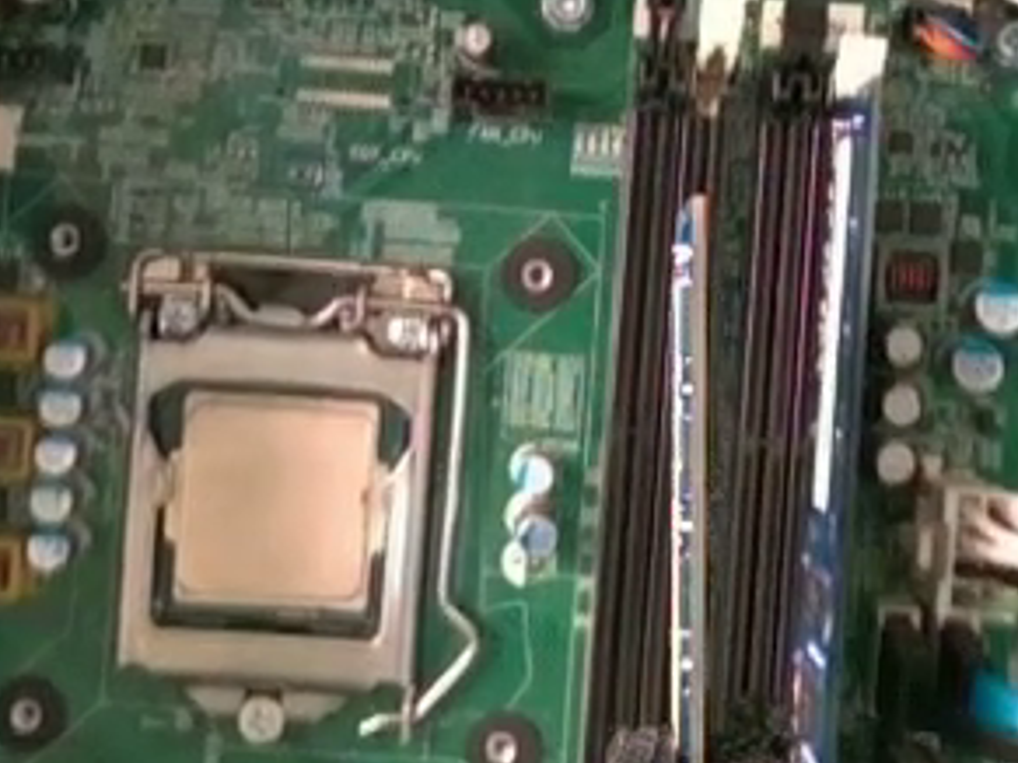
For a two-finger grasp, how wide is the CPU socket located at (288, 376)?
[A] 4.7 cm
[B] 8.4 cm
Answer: A
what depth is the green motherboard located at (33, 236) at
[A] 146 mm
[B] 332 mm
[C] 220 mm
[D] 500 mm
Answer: C
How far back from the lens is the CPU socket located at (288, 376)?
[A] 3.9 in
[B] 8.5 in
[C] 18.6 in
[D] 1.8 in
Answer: B
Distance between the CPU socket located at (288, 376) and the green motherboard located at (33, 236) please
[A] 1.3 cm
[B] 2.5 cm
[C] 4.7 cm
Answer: C
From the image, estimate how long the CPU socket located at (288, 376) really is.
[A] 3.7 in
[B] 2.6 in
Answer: B
